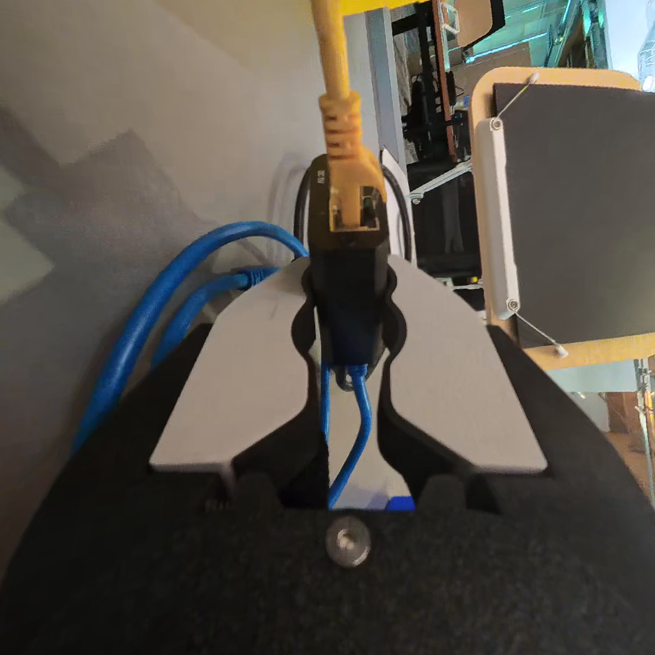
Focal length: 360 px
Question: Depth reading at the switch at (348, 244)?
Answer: 3.5 in.

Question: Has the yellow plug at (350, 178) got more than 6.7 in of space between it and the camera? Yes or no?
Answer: No.

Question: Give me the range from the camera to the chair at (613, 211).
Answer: 15.3 in.

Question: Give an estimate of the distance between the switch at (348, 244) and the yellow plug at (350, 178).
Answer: 0.6 in.

